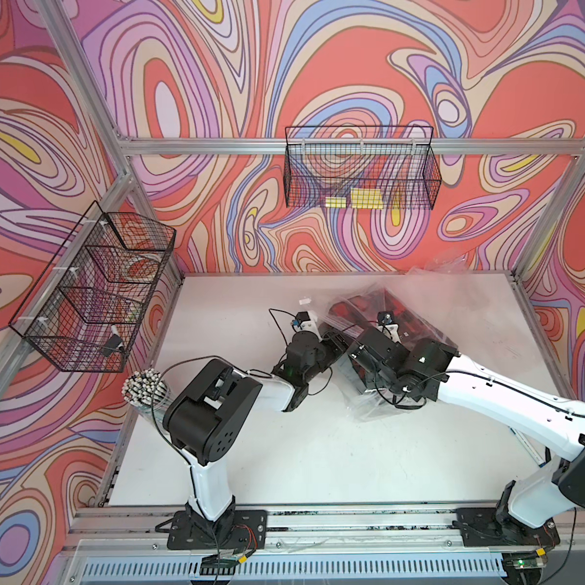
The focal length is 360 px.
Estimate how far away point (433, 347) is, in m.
0.56
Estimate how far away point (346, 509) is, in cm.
78.4
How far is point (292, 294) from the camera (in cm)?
111.5
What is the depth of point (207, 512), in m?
0.61
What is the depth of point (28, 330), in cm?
61.3
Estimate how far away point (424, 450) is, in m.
0.88
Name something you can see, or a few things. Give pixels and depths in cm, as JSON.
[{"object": "clear plastic vacuum bag", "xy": [389, 345], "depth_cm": 57.8}]
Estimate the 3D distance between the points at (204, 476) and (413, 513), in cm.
48.1
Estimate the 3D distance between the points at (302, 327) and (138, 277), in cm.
39.7
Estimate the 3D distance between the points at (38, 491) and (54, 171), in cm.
62.7
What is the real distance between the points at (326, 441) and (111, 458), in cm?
53.9
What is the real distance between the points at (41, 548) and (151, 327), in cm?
58.1
